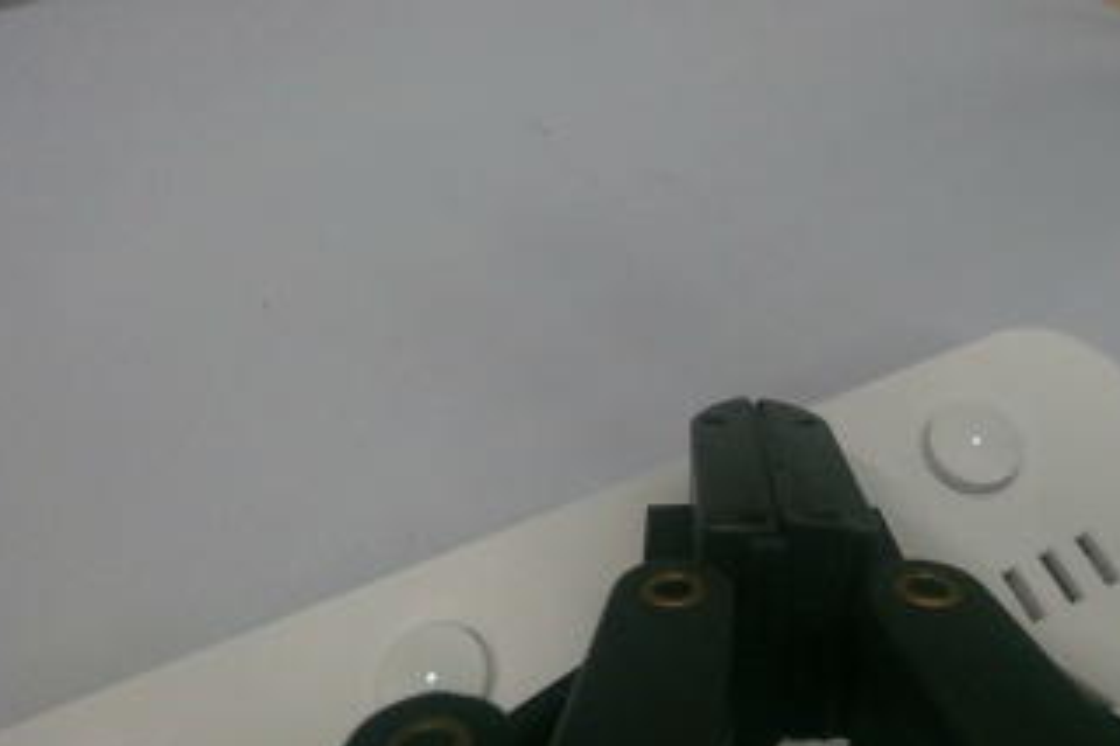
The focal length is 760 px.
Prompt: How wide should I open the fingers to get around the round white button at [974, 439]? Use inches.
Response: Somewhere near 0.6 in.

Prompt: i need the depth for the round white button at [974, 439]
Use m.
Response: That's 0.118 m.

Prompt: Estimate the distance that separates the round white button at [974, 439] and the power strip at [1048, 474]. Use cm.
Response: Estimated: 1.2 cm.

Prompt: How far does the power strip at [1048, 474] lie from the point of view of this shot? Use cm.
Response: Looks like 11.7 cm.

